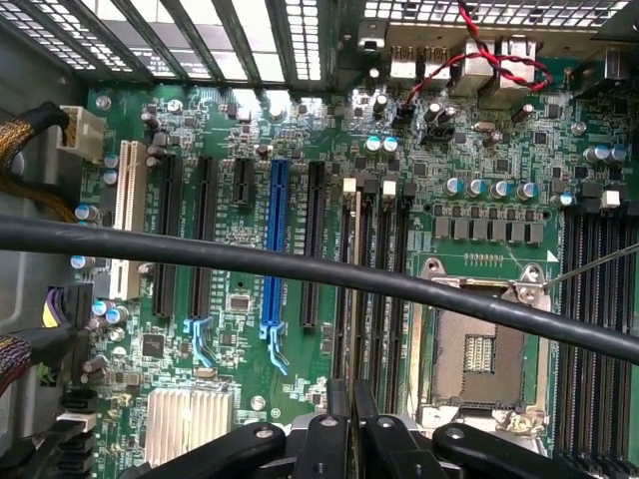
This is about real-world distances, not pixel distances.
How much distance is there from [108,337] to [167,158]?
10.8cm

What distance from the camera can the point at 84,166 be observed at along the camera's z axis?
0.23 meters

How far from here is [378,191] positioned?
0.722 feet

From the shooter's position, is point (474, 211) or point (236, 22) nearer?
point (236, 22)

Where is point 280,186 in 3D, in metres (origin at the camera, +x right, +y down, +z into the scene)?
(-0.021, -0.032, 0.215)

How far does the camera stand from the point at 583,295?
217 millimetres

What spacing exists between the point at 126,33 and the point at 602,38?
227 millimetres

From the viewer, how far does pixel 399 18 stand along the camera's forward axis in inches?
7.25

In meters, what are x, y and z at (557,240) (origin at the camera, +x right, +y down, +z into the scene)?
(0.134, -0.002, 0.219)

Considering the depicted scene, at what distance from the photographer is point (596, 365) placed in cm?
21.6

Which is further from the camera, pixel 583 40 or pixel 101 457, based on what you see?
pixel 101 457

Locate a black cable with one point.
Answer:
(199, 249)

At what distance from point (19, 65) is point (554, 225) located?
0.29 meters

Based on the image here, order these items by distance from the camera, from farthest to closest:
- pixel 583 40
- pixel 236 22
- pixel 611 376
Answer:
1. pixel 611 376
2. pixel 583 40
3. pixel 236 22

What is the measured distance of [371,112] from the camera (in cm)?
22.4

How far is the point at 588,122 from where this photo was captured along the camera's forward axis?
22.0cm

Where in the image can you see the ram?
[357,229]

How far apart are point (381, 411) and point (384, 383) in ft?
0.05

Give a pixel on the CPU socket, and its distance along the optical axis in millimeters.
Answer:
(479, 345), 217 millimeters

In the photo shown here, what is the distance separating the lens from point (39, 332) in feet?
0.52
